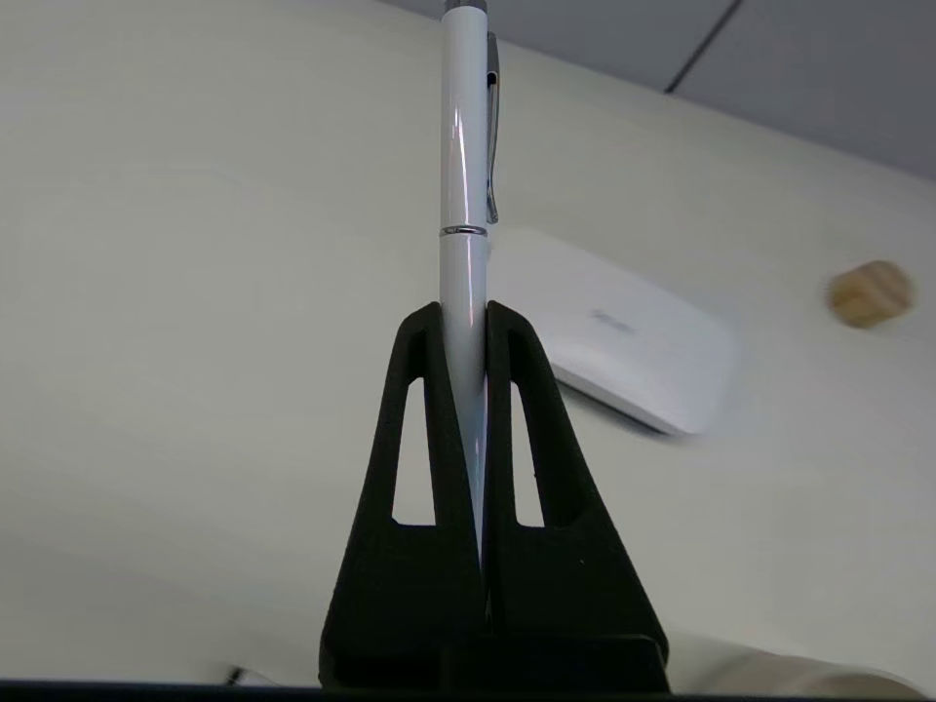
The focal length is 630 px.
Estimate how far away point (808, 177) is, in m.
0.396
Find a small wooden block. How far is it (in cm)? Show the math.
Position in the image: (871, 292)
Edge pixels: (858, 266), (882, 322)
Apparent span = √((882 − 858)² + (322 − 266)²) = 61 px
Actual span ≈ 3.3 cm
Distance = focal length × actual span ÷ apparent span = 630 × 3.3 ÷ 61 = 34.1 cm
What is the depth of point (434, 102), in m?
0.378
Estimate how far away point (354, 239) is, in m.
0.342
